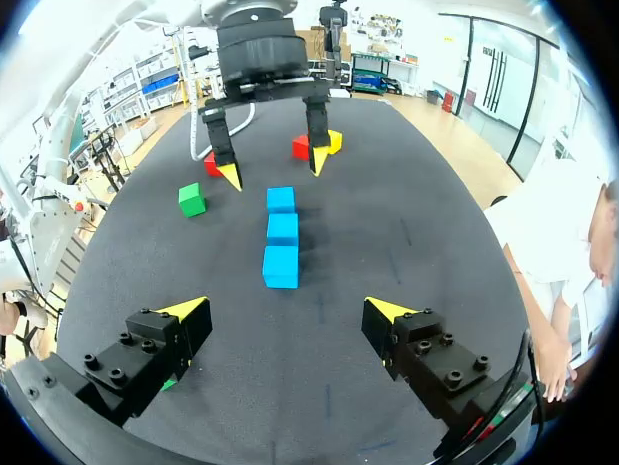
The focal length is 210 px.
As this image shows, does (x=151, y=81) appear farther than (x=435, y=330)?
Yes

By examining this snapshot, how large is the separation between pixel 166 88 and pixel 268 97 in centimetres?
473.5

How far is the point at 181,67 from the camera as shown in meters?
2.455

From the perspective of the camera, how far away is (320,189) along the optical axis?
0.936 feet

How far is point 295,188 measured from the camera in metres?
0.286

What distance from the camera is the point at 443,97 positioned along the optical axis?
10.370 ft

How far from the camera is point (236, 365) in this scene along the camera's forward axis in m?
0.147

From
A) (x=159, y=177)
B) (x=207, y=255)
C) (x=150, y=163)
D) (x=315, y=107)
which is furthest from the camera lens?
(x=150, y=163)

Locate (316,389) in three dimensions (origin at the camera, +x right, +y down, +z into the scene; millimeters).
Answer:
(8, 129, 139)

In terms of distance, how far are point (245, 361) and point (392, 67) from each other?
4.770 metres

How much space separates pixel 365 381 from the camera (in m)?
0.142

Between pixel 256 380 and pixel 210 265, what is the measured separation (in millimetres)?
128

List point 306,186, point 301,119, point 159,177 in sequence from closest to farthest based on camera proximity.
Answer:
point 306,186
point 159,177
point 301,119

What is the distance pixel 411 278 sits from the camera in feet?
0.667

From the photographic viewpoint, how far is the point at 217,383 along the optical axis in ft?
0.441

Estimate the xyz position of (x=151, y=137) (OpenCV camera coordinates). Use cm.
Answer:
(-225.2, -137.0, 218.2)

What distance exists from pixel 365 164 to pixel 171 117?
3772 mm

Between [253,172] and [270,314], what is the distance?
0.219m

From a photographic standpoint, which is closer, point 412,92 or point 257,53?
point 257,53

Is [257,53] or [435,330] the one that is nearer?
[435,330]

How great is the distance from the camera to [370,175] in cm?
30.8

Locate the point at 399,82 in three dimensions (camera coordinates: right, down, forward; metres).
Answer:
(1.896, -3.002, 3.200)
